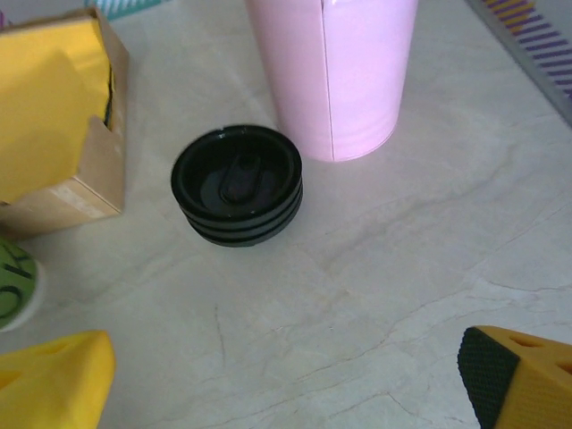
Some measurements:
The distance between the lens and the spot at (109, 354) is 0.09 metres.
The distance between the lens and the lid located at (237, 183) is 0.25 metres.
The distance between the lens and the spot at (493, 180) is 0.26 metres.
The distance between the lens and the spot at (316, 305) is 0.24 metres.
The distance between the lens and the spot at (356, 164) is 0.28 metres.
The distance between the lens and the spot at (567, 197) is 0.24 metres.
